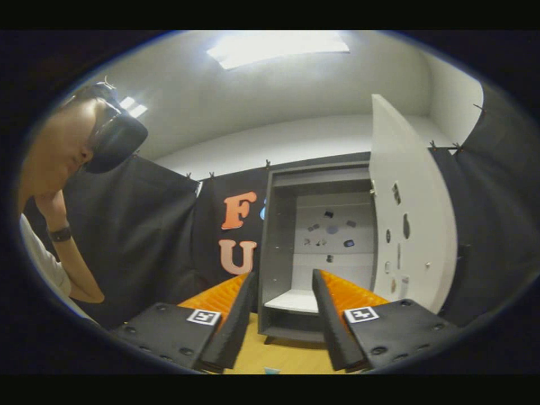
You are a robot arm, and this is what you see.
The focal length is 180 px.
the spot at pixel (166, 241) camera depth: 1.20 m.
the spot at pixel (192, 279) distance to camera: 1.23 m.
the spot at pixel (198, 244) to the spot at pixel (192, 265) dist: 0.21 m.
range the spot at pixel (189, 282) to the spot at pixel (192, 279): 0.04 m.
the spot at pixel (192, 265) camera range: 1.28 m.
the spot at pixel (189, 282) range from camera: 1.20 m.
